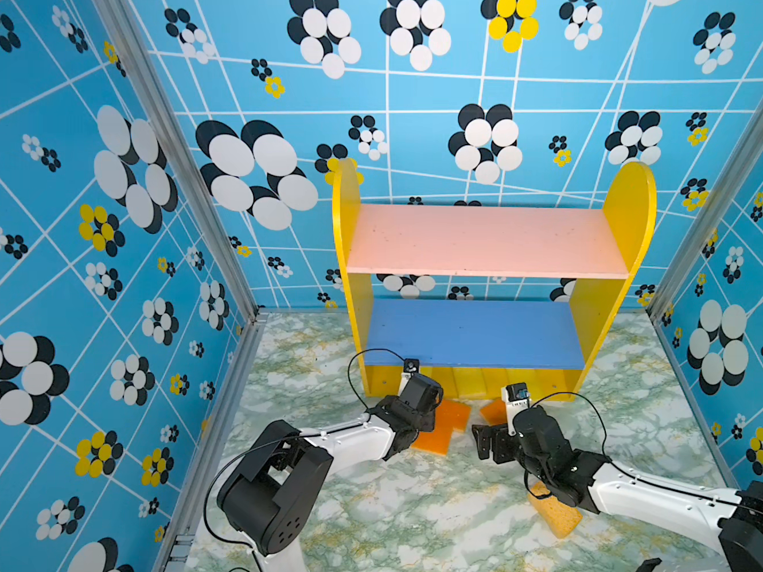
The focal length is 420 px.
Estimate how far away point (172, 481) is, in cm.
89.5
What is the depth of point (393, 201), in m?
1.01
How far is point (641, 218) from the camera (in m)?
0.67
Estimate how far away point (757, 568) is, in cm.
42.4
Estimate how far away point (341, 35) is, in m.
0.76
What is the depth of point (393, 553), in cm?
81.7
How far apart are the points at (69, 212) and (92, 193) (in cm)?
6.6
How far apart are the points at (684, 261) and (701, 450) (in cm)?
48.1
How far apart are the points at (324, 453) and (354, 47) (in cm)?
72.6
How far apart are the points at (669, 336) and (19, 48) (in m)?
1.44
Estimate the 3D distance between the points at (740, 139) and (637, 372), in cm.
55.3
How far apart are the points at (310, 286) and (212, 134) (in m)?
0.44
